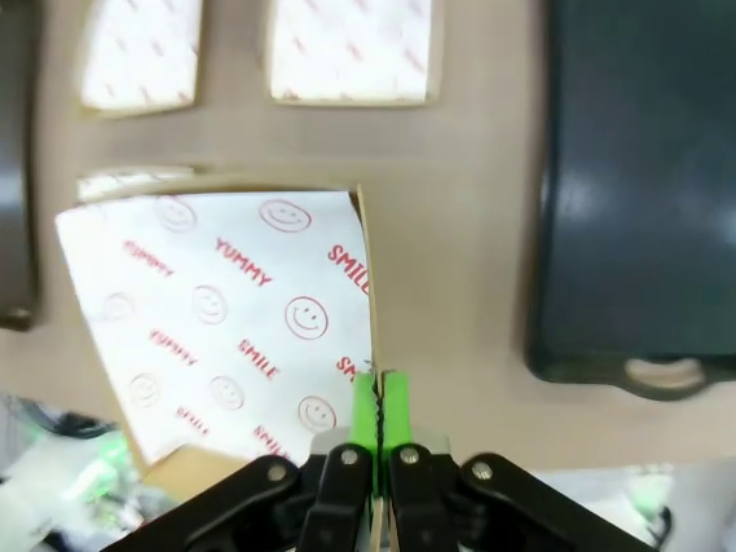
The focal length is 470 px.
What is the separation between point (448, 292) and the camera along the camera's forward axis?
38.1cm

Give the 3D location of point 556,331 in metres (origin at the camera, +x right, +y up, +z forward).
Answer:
(0.159, -0.047, 0.372)

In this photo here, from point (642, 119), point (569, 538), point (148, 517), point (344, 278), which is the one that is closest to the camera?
point (569, 538)

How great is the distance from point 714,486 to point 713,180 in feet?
5.48

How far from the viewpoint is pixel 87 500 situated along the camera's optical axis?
0.57 m

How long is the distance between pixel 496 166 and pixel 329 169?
0.13 metres

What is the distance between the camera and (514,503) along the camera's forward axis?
0.09 metres

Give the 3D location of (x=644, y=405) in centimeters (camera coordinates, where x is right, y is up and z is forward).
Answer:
(26.5, -12.4, 38.5)

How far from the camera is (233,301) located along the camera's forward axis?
14.9cm

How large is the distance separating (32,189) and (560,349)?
21.30 inches

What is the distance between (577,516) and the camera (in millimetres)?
86

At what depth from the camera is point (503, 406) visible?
39.9cm

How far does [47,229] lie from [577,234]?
1.666ft

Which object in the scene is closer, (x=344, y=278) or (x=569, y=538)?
(x=569, y=538)

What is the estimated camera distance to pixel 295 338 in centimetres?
15.1

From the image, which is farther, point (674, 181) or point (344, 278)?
point (674, 181)

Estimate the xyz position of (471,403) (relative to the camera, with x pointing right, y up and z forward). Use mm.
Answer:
(92, -114, 402)

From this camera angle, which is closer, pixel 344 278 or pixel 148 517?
pixel 344 278

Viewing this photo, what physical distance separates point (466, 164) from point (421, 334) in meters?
0.14

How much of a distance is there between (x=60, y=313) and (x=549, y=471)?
0.53 meters

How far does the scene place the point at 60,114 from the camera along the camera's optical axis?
38.2 cm

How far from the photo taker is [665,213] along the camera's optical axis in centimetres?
33.9

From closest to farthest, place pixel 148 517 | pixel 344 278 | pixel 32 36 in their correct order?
pixel 344 278, pixel 32 36, pixel 148 517
